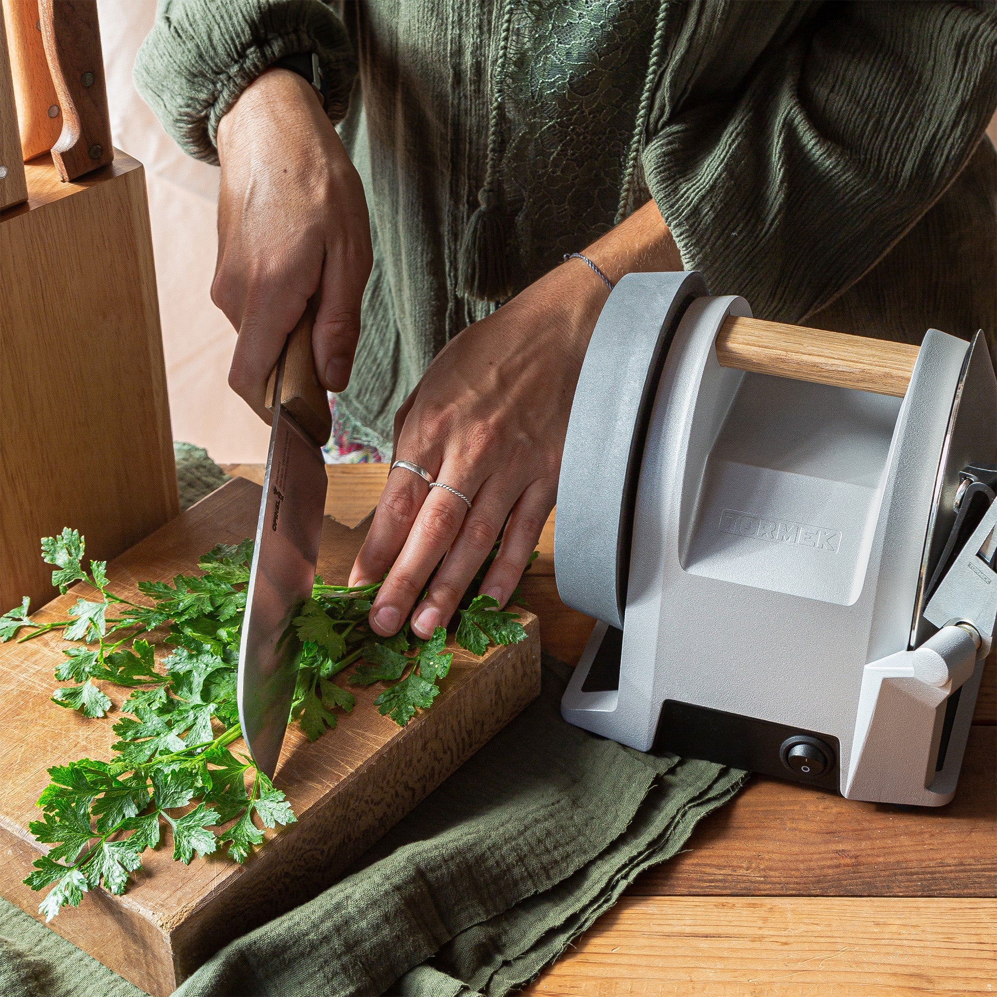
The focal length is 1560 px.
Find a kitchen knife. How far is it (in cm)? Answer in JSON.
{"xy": [285, 545], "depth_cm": 61.9}
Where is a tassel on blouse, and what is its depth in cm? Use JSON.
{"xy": [487, 252], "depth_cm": 80.9}
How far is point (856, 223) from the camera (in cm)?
71.5
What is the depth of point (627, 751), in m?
0.635
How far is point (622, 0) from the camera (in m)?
0.721
